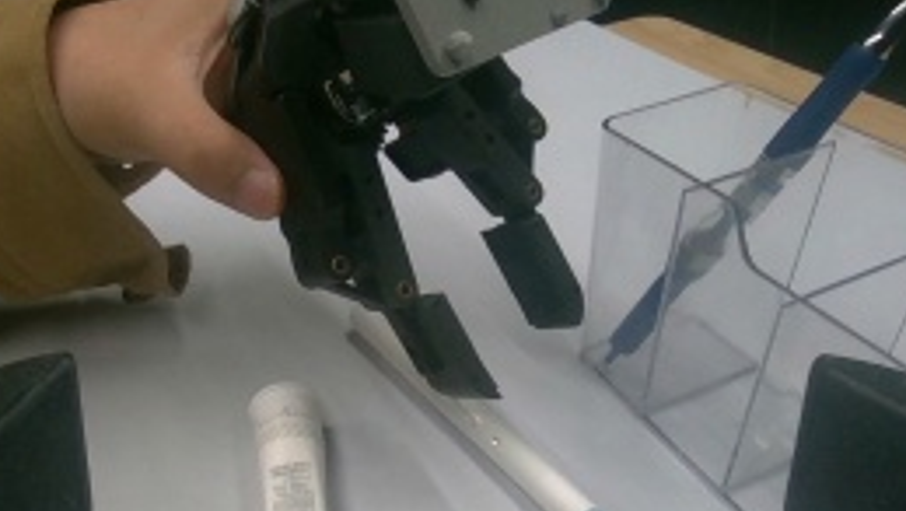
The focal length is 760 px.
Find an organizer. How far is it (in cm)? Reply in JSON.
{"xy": [897, 267], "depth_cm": 21.2}
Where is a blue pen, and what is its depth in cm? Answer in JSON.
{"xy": [862, 61], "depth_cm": 22.0}
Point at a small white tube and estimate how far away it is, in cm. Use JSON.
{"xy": [285, 407], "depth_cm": 26.8}
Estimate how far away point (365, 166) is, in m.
0.220
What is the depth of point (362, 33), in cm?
19.2
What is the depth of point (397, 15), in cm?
18.3
